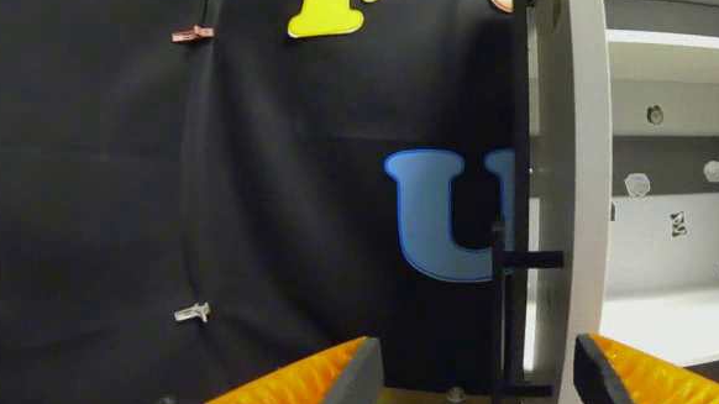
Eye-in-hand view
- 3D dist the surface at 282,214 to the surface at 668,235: 807 mm.
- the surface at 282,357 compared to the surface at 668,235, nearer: The surface at 668,235.
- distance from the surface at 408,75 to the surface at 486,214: 360 mm.
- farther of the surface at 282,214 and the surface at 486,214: The surface at 282,214.
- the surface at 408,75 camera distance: 766 mm.
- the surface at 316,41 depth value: 811 mm.
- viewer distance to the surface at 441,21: 729 mm.
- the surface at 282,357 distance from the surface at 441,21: 989 mm.
